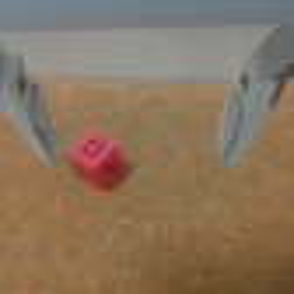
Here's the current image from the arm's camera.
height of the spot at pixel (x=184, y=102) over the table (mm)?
around 0 mm
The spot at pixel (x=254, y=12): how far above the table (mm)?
around 16 mm
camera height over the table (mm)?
around 280 mm
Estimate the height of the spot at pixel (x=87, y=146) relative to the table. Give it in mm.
around 35 mm
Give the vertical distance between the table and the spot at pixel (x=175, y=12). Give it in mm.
around 17 mm
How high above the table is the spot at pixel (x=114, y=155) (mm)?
around 26 mm
